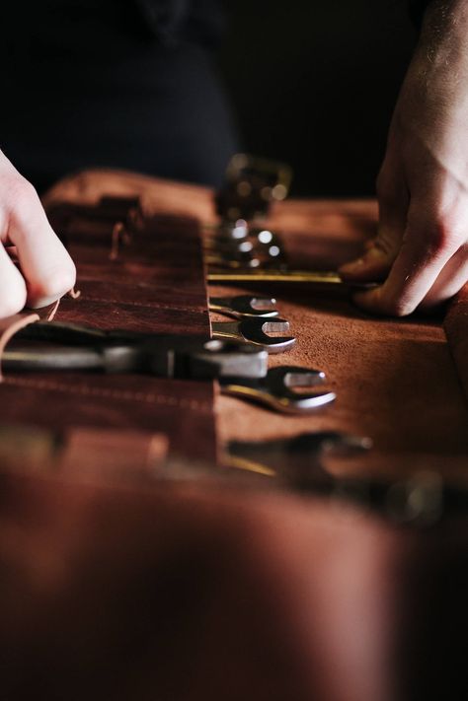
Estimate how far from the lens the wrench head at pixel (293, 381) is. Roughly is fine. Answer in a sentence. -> From the viewpoint of this photo, the wrench head at pixel (293, 381) is 42 centimetres away.
